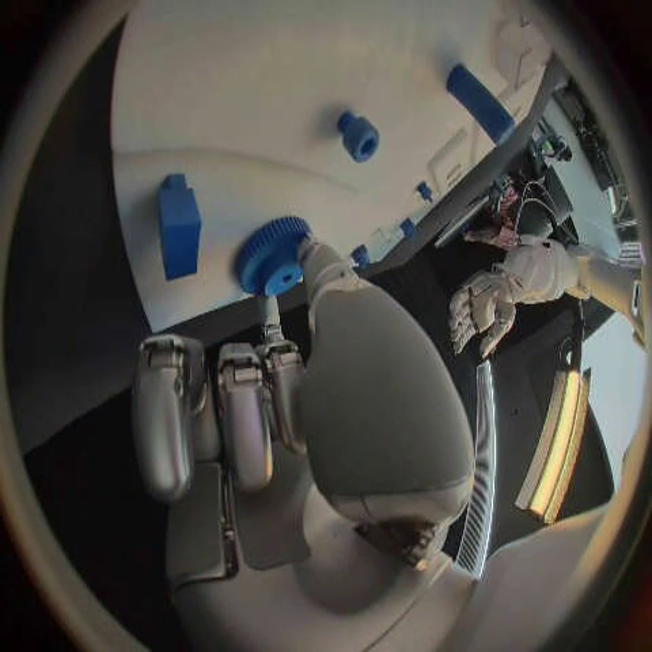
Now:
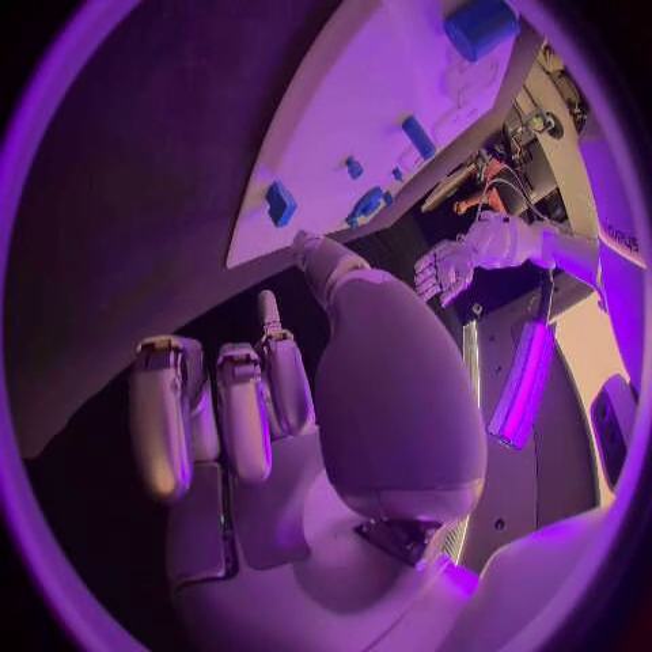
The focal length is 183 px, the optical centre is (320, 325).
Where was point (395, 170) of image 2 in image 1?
[422, 186]
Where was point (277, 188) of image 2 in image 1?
[171, 182]
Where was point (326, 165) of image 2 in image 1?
[296, 127]
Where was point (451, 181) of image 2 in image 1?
[465, 215]
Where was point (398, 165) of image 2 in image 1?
[427, 177]
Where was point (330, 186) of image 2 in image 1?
[319, 191]
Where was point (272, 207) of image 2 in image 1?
[166, 227]
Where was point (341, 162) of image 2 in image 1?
[333, 129]
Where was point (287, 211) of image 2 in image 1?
[178, 233]
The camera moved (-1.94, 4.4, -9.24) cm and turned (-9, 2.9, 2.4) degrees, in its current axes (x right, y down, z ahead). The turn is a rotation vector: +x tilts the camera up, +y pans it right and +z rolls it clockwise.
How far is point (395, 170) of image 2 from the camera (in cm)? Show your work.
Match in image 1: (422, 186)
Lens distortion: too large to triangulate
Estimated depth ≈ 24.2 cm
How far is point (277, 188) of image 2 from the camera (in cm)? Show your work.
Match in image 1: (171, 182)
Lens distortion: too large to triangulate
Estimated depth ≈ 12.5 cm
